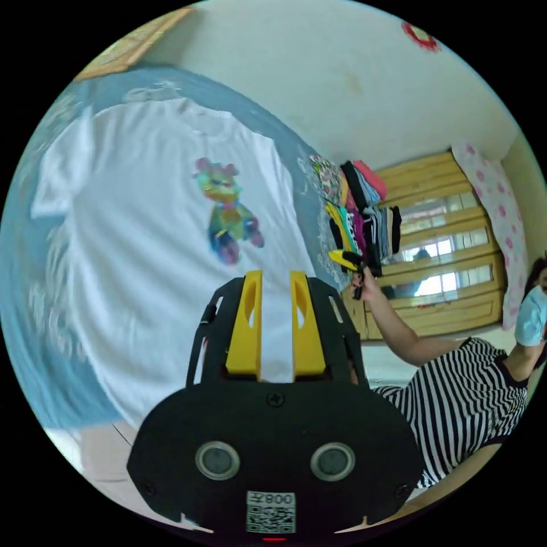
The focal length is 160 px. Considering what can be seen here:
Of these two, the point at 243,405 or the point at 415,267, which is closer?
the point at 243,405

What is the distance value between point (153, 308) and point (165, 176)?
10.88 inches

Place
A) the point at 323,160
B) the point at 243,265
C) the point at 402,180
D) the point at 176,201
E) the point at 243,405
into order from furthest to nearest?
the point at 402,180 → the point at 323,160 → the point at 243,265 → the point at 176,201 → the point at 243,405

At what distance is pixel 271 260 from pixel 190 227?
0.241 m

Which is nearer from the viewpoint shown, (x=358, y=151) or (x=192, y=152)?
(x=192, y=152)

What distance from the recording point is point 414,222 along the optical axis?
1.325 m

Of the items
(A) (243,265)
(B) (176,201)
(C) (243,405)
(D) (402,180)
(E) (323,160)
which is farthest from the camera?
(D) (402,180)

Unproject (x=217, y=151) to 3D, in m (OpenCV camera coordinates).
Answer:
(-0.171, -0.369, 0.360)

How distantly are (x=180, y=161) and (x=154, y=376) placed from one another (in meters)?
0.458

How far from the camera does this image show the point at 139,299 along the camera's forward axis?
0.210m

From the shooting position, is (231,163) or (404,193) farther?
(404,193)

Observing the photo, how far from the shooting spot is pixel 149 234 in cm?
23.4

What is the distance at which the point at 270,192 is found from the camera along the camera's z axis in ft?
1.669

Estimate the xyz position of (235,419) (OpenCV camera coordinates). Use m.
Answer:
(-0.014, 0.047, 0.040)

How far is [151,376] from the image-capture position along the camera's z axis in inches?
7.63

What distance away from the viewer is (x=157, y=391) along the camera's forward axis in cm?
19.5

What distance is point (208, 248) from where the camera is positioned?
32.2cm

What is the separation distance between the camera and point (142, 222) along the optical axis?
8.78 inches

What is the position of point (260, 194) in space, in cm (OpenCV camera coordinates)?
(-5.1, -26.9, 46.9)

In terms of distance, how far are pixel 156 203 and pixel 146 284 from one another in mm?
162

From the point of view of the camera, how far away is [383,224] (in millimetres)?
1032

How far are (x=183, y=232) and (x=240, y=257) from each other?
0.476 feet

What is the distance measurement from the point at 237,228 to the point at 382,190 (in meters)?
1.332
